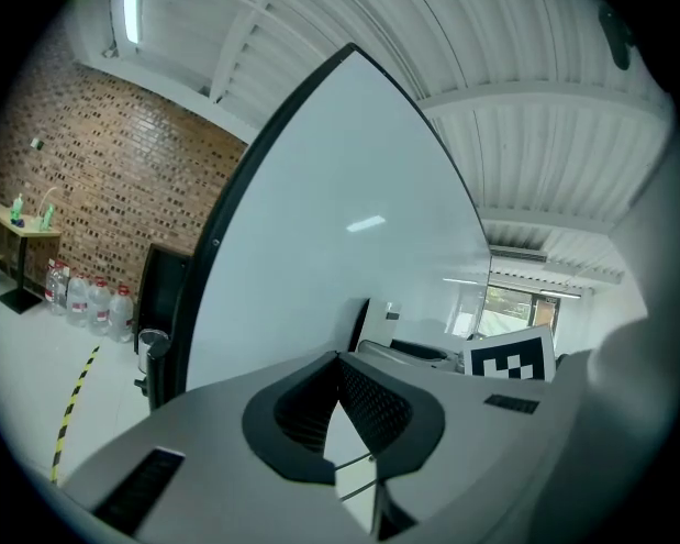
> Can you measure the spot at 459,180 to the spot at 199,182? Report lengths in m.
It comes to 2.22 metres.
> Can you measure the spot at 383,331 to the spot at 487,346? Report lengths in m.
It comes to 0.13 metres.
> Can you measure the spot at 489,199 to the spot at 450,151? Report lengths in m.
It comes to 1.02 metres.
